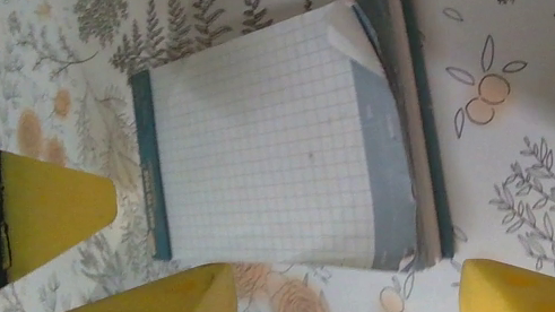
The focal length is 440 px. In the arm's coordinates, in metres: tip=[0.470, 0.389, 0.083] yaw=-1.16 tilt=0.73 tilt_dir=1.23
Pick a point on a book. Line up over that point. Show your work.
Book: at (289, 147)
Where the gripper would land: (440, 230)
Offset right in the image ~ -0.056 m
Offset up in the image ~ 0.026 m
Image right, in the arm's axes = (cos(yaw), sin(yaw)) = (cos(-1.16), sin(-1.16)) = (0.399, -0.917)
Image up, in the arm's axes = (-sin(yaw), cos(yaw)) = (0.917, 0.399)
Move = offset right * image right + offset up * image up = -0.056 * (0.399, -0.917) + 0.026 * (0.917, 0.399) = (0.001, 0.062) m
New position = tip + move = (0.470, 0.389) + (0.001, 0.062) = (0.471, 0.451) m
Length of the move = sqrt(0.001**2 + 0.062**2) = 0.062 m
Already lined up (within 0.02 m)? 0.062 >= 0.02, so no
